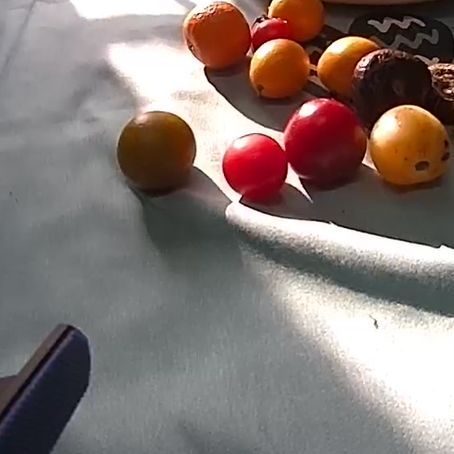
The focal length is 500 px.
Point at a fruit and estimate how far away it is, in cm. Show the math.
Location: (331, 109)
Edge pixels: (324, 97), (324, 187)
Size in pixels = 187 - 97 = 90 px
True size ~ 4.2 cm
Distance from the camera = focal length * true size / size in pixels = 500 * 4.2 / 90 = 23.3 cm
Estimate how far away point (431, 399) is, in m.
0.150
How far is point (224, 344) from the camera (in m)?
0.178
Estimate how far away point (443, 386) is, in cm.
15.4
